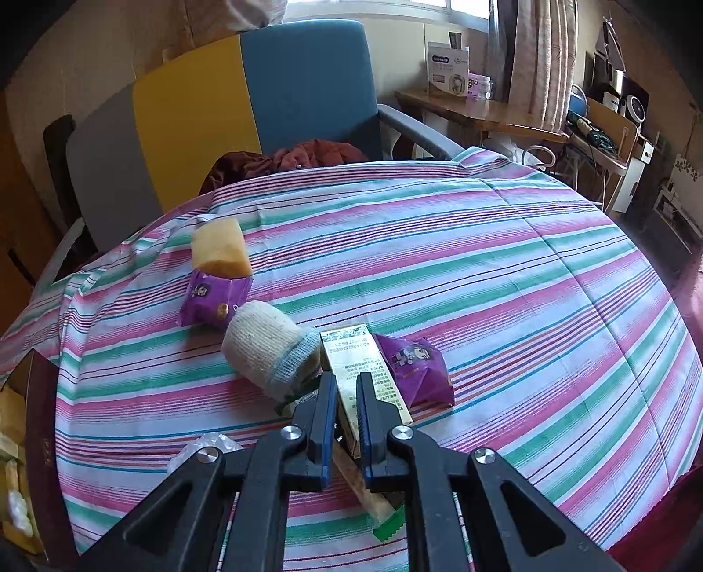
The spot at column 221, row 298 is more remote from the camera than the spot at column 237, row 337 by 41 mm.
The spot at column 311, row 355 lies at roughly 170 mm from the camera.
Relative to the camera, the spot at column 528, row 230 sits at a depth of 276 mm.
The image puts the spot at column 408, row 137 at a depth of 566 mm.
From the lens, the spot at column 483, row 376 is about 180 mm away.
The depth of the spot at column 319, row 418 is 83 mm.
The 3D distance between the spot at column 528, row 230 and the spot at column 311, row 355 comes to 303 mm.
